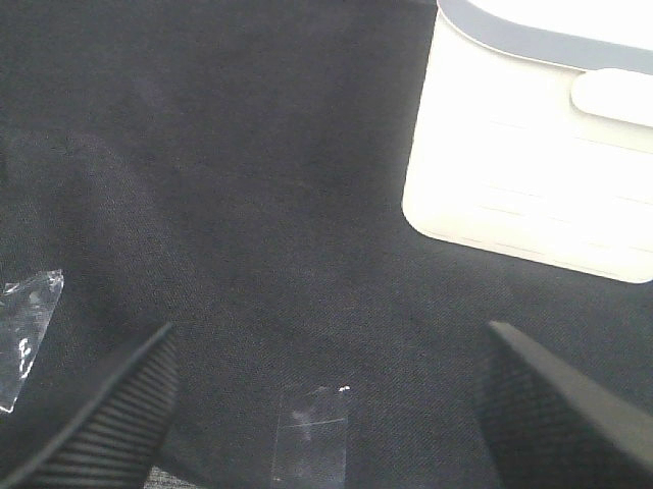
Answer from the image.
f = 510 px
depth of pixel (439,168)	33.7 centimetres
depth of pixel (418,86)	50.7 centimetres
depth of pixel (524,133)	29.3 centimetres
